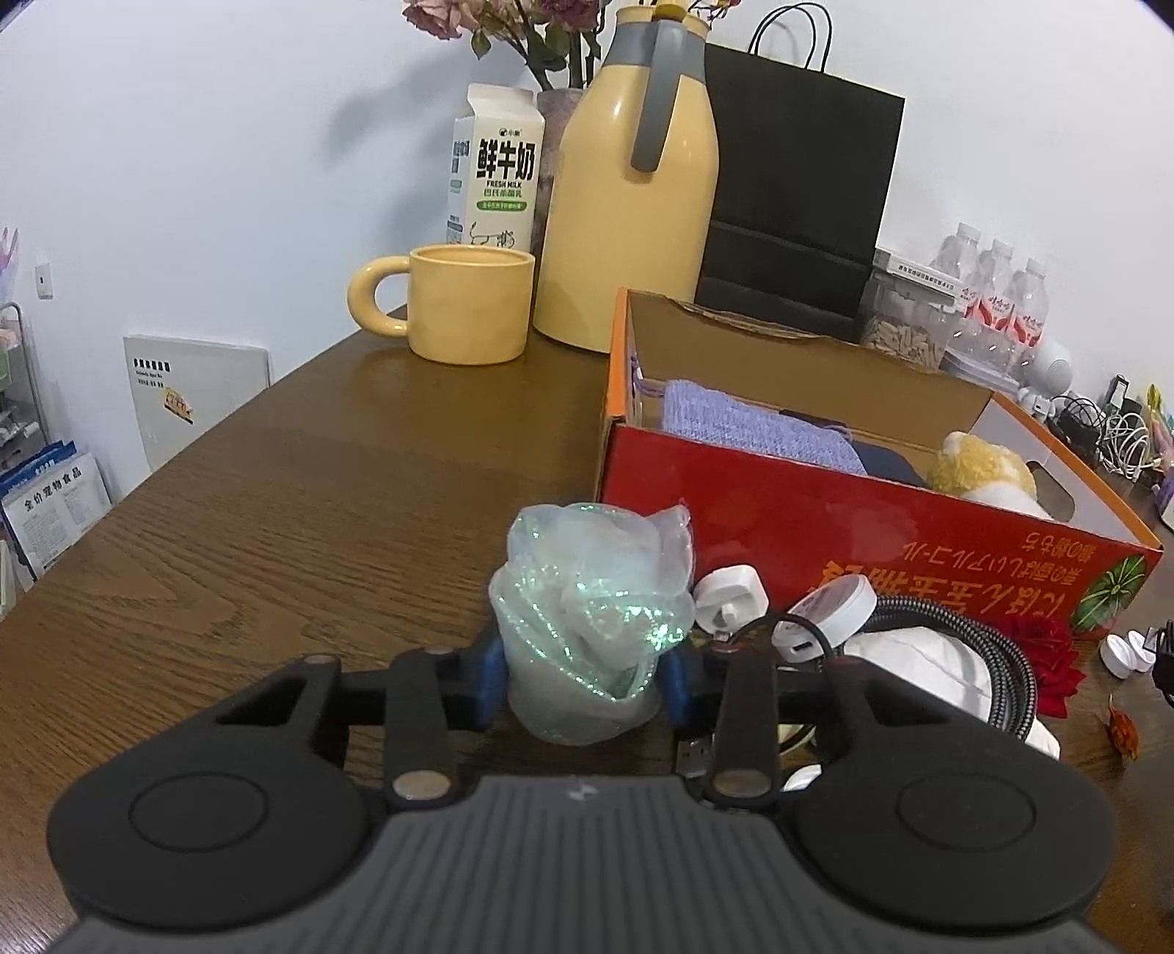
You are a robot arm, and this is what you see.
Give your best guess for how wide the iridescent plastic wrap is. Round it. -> Around 4cm.
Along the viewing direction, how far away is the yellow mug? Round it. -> Around 36cm.
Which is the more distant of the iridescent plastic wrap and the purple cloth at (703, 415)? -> The purple cloth.
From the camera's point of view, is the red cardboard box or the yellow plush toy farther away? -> The yellow plush toy.
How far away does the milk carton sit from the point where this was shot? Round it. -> Around 43cm.
